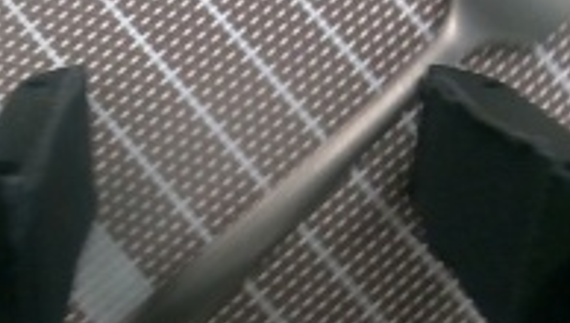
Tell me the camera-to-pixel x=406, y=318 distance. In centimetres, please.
10.8cm

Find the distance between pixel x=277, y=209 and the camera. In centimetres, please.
10.3cm

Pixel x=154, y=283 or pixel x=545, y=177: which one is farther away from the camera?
Pixel x=154, y=283

